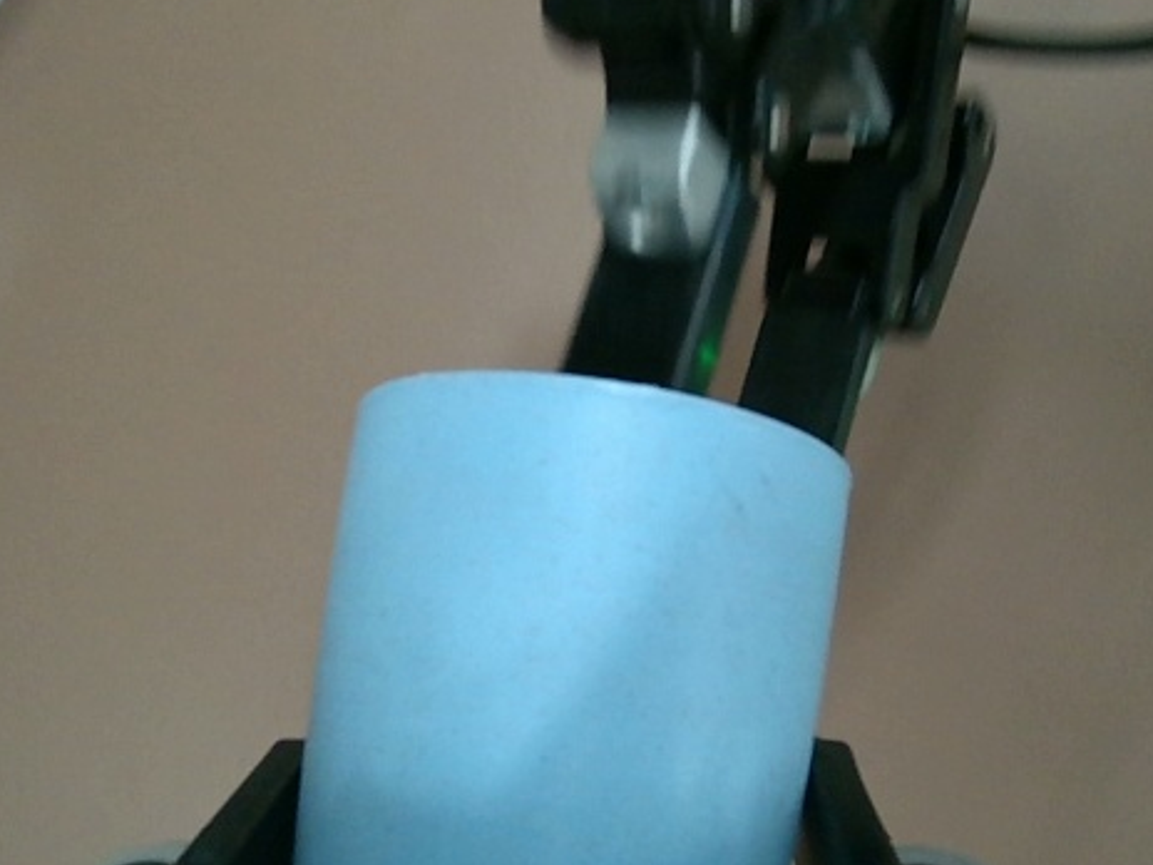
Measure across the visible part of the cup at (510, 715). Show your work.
True size: about 7.3 cm
Edge pixels: (317, 687), (806, 759)
Apparent size = sqrt((806 - 317)^2 + (759 - 687)^2) = 494 px
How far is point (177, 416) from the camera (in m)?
0.502
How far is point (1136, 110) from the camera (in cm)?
53.9
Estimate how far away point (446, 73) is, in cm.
53.0
